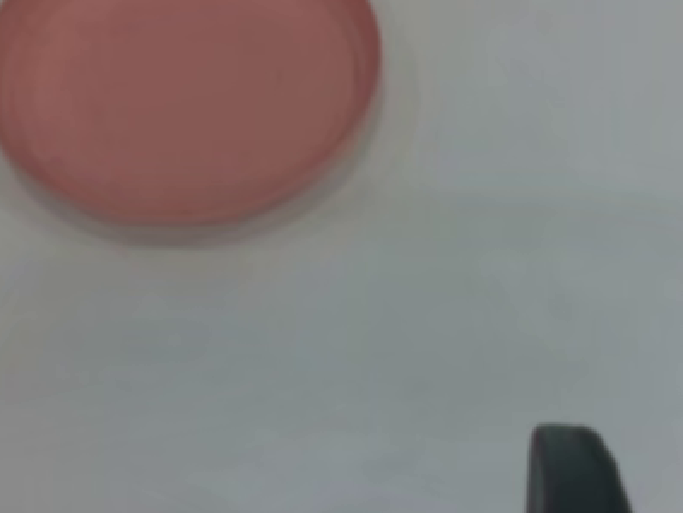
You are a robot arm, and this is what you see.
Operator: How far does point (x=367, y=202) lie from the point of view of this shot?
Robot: Estimated at 50.9 cm.
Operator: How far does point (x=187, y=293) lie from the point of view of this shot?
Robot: Estimated at 48.3 cm.
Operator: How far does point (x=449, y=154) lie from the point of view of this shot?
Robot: Estimated at 52.5 cm.
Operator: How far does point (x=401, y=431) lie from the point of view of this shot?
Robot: Estimated at 44.9 cm.
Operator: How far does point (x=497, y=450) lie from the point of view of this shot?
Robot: Estimated at 44.6 cm.
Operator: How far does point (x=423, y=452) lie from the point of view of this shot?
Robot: Estimated at 44.5 cm.
